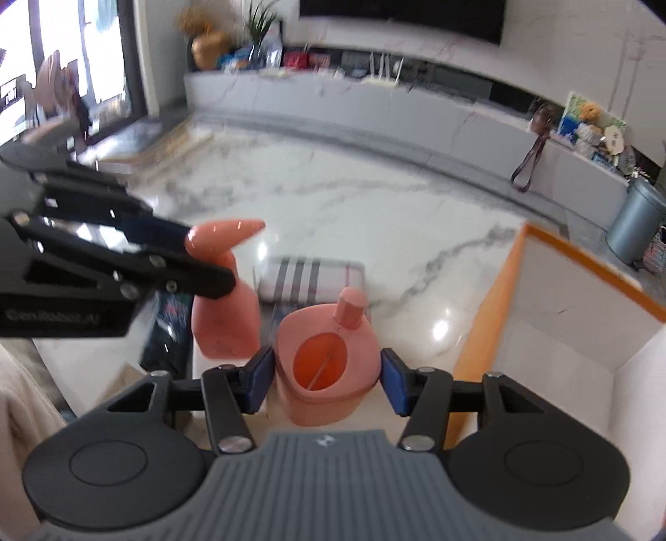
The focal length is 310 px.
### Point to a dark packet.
[171, 329]

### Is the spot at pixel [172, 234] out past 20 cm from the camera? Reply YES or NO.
NO.

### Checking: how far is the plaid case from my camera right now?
The camera is 31.5 cm from the plaid case.

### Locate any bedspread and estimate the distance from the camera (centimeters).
I can't tell, because I don't see any bedspread.

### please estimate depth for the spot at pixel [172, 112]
It's 215.0 cm away.

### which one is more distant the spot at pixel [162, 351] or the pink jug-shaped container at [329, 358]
It's the spot at pixel [162, 351].

